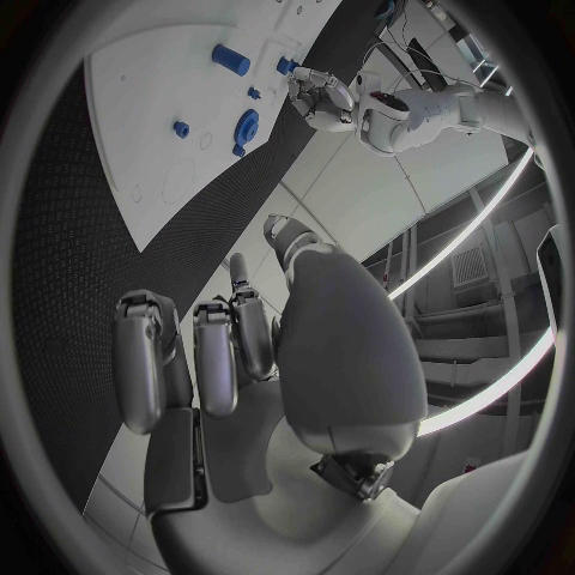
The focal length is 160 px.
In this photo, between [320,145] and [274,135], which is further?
[320,145]

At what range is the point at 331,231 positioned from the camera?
1.436 m

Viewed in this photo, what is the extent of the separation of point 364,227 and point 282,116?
116.6 cm

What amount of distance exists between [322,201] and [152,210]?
135.8cm

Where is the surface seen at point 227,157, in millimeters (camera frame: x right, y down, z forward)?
(-99, -185, 245)

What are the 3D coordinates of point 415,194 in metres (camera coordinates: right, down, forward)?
(0.980, -0.548, 0.888)

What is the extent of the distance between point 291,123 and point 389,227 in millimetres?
1123

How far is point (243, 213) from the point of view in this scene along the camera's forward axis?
0.627 metres

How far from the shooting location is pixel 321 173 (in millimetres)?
1160

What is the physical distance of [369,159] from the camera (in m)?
0.934

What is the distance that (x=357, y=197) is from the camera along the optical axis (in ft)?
3.741

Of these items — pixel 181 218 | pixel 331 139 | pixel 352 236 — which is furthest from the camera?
pixel 352 236

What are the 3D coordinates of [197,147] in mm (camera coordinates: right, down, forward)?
(-111, -145, 164)

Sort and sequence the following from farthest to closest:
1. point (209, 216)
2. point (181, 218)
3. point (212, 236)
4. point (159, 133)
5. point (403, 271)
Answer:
point (403, 271)
point (212, 236)
point (209, 216)
point (181, 218)
point (159, 133)

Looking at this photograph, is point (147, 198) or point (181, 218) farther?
point (181, 218)

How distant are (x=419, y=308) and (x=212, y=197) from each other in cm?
282.3

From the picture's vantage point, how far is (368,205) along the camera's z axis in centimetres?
113.4

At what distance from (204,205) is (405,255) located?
257.4cm

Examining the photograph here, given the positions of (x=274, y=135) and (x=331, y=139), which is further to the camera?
(x=331, y=139)

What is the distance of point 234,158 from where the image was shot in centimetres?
26.9

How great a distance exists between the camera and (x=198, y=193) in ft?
0.797

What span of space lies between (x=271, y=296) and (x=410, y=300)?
1800 millimetres

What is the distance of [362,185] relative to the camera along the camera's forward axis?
41.96 inches
